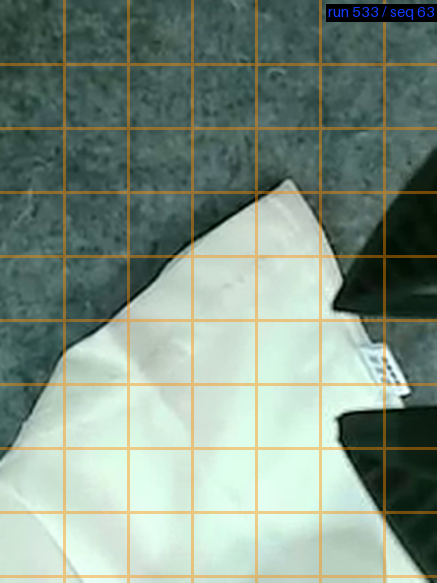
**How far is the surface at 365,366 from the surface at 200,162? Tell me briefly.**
Estimated: 2 in.

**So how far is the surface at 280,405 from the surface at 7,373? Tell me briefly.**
Estimated: 2 in.

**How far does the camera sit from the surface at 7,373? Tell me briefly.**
That's 8 in.

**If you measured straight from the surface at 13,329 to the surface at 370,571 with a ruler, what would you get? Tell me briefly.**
Approximately 4 in.

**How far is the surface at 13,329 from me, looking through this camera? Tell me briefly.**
It's 8 in away.

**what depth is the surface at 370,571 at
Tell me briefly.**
8 in, roughly.

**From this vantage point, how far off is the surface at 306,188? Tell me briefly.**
Its depth is about 9 in.

